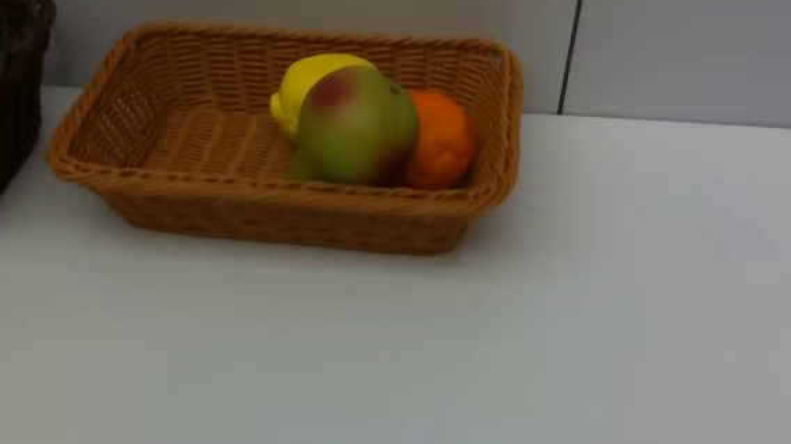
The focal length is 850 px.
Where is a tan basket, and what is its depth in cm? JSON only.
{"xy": [170, 134], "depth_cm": 66.3}
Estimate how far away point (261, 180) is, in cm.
53.5
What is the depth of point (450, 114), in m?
0.574
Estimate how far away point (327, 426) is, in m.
0.477
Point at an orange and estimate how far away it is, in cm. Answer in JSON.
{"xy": [439, 162], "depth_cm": 56.4}
